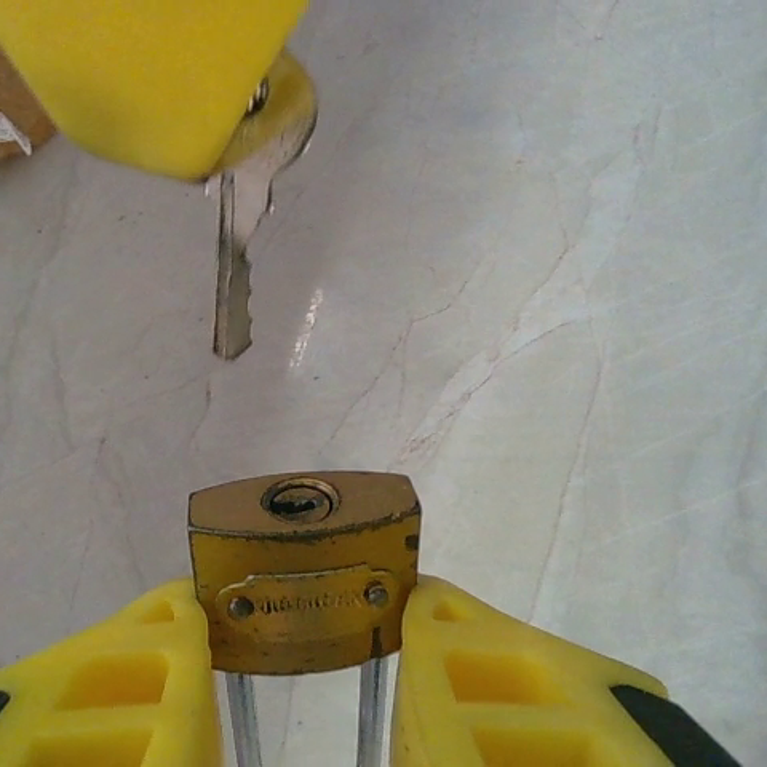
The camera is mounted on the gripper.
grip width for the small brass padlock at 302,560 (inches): 1.2
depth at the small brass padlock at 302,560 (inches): 3.1
